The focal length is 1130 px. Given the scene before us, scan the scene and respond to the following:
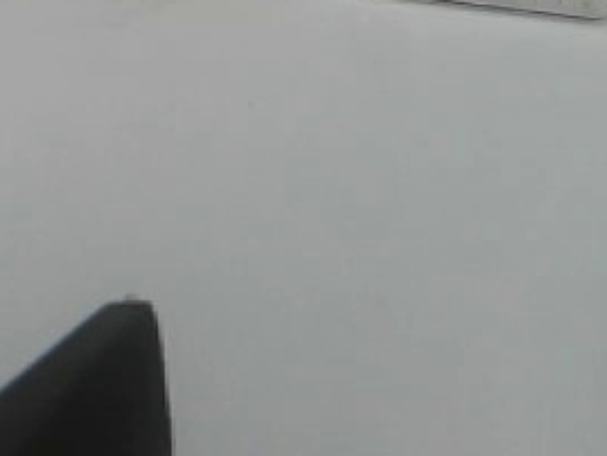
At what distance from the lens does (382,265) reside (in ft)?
1.33

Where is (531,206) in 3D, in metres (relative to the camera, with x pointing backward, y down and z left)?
(-0.411, -0.007, -0.083)

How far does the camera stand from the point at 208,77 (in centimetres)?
46.0

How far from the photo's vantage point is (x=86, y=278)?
16.37 inches

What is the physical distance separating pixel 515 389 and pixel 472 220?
0.07 meters

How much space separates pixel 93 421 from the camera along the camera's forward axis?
4.11 inches

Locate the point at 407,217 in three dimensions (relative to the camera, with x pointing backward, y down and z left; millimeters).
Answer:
(-415, -3, -38)

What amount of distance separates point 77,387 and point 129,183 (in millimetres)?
337

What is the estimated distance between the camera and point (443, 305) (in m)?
0.39

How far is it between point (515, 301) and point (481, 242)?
0.03 metres

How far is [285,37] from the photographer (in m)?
0.47

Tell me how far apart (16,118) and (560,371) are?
0.754 ft

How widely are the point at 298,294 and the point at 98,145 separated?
0.341ft

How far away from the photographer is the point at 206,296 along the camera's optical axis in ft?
1.33

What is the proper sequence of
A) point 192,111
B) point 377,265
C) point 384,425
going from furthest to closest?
point 192,111
point 377,265
point 384,425

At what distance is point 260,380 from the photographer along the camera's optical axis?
0.39m

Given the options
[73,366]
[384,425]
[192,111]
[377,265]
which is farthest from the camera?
[192,111]

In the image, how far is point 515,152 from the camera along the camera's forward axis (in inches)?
16.74

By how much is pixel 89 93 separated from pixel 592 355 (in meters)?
0.22

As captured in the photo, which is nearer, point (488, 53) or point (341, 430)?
point (341, 430)

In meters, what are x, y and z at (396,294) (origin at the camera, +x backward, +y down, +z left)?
(-0.398, 0.023, -0.032)

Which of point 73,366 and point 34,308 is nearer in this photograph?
point 73,366

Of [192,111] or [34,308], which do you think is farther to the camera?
[192,111]
